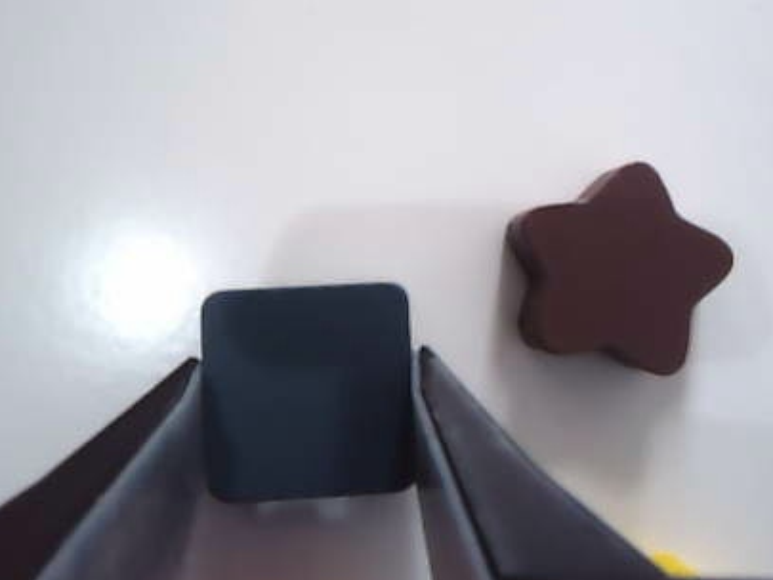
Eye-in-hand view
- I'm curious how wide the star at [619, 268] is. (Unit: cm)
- Around 3.2 cm
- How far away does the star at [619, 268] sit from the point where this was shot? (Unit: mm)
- Around 134 mm
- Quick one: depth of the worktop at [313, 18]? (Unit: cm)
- Around 14.6 cm
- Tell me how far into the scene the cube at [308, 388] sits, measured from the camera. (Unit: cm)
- Around 12.8 cm
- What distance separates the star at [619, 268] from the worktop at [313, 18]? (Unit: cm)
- Around 6.4 cm
